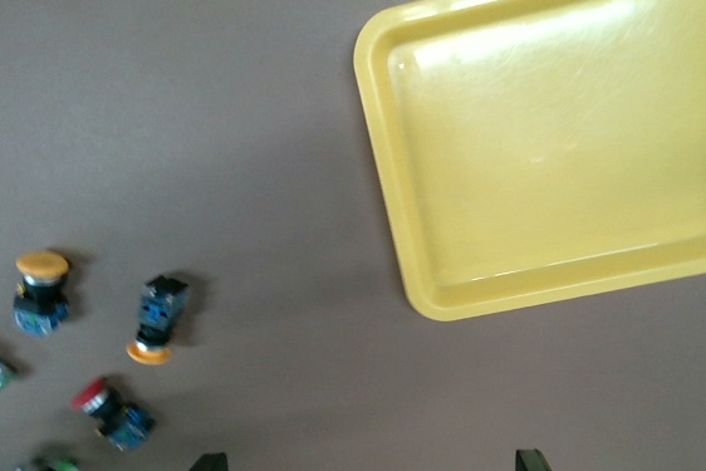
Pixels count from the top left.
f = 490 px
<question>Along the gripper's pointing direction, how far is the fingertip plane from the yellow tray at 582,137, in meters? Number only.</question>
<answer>0.269</answer>
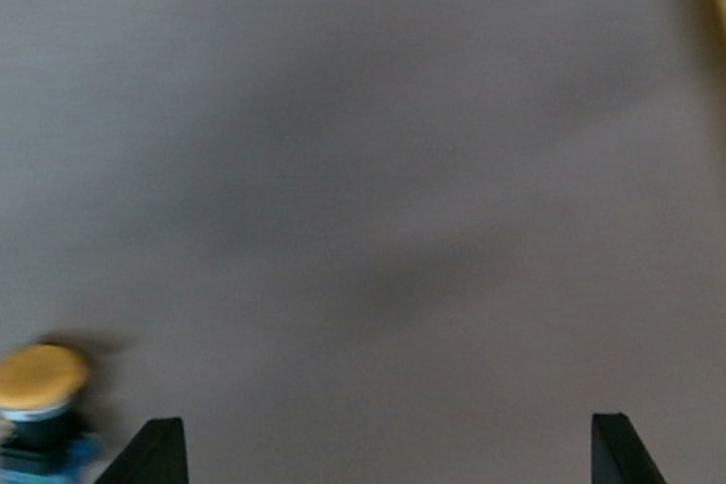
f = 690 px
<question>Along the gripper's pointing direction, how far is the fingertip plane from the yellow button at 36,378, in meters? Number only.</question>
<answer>0.141</answer>
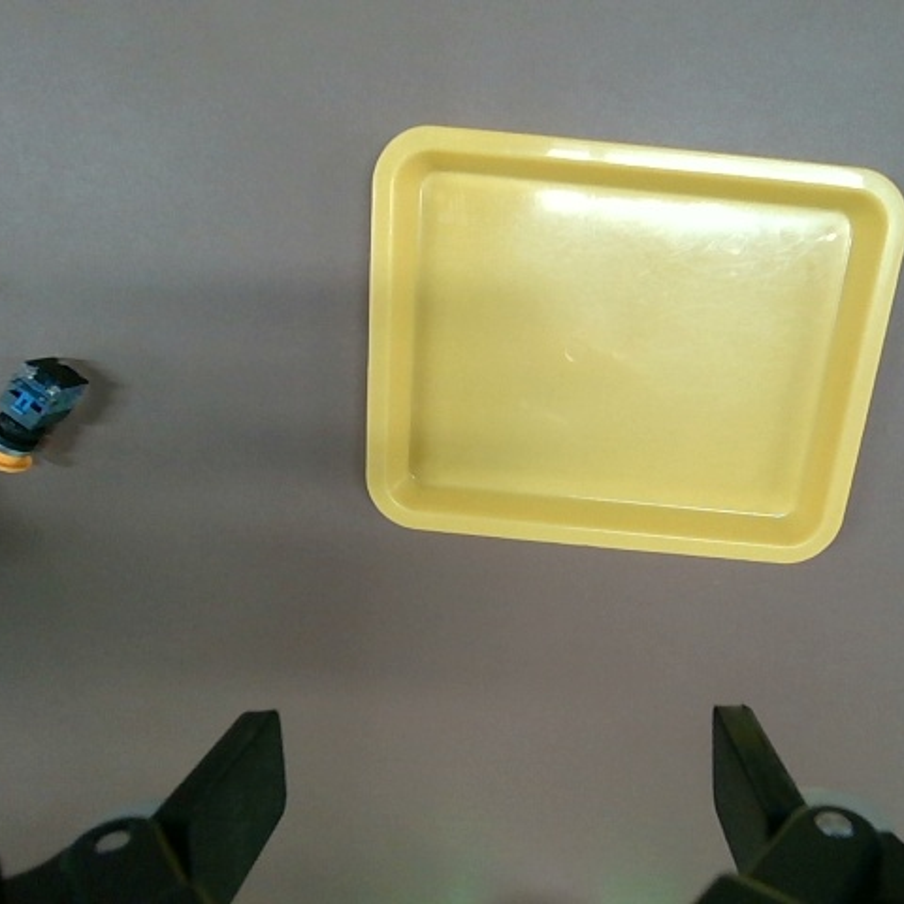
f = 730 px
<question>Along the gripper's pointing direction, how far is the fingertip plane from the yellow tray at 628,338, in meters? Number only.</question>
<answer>0.346</answer>
